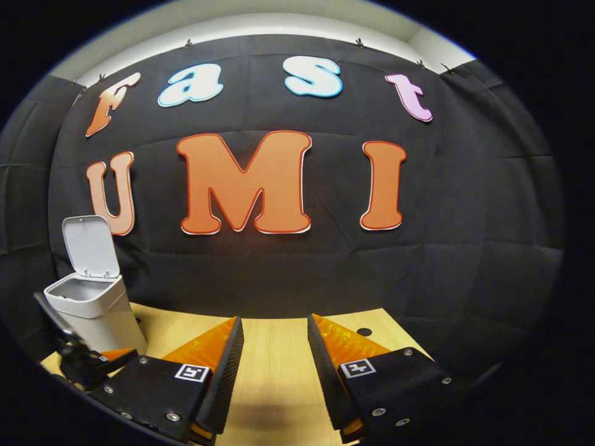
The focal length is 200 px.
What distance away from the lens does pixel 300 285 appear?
25.33 inches

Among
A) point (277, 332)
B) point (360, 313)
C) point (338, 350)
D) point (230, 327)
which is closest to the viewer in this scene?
point (338, 350)

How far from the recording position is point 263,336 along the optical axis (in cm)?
58.8

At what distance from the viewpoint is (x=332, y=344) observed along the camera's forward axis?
10.3 cm

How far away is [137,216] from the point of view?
50.7 cm

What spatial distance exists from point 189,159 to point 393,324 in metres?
1.00

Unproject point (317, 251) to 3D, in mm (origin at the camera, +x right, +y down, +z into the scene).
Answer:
(63, 100, 617)

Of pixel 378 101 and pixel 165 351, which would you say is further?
pixel 378 101

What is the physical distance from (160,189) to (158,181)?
1.33 inches

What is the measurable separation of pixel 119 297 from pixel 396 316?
1.10 metres

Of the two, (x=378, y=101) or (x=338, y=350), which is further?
(x=378, y=101)

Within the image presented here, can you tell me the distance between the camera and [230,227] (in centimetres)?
56.1

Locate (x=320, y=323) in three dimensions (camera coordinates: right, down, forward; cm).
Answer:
(2.0, 8.7, 13.5)

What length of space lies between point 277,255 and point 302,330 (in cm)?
35.0

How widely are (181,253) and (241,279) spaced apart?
0.22 metres

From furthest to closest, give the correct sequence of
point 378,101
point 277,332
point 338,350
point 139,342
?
point 277,332, point 378,101, point 139,342, point 338,350

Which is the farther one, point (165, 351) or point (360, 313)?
point (360, 313)

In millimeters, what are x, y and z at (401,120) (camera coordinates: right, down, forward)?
(388, -407, 543)

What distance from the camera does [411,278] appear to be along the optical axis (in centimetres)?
71.0

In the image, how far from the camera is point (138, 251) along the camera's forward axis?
1.754 feet

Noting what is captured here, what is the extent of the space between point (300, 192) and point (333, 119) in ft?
0.93

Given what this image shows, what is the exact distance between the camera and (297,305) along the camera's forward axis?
668 millimetres

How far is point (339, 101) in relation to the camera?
1.685 ft
